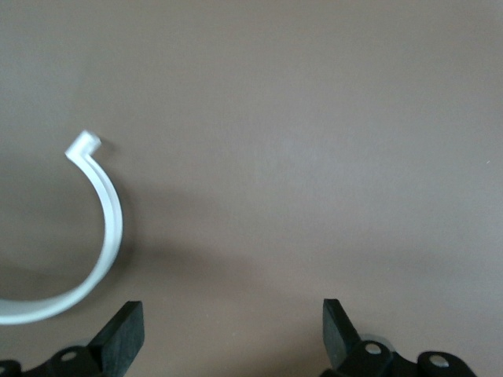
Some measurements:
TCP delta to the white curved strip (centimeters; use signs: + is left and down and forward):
[20.0, 5.2, 9.7]
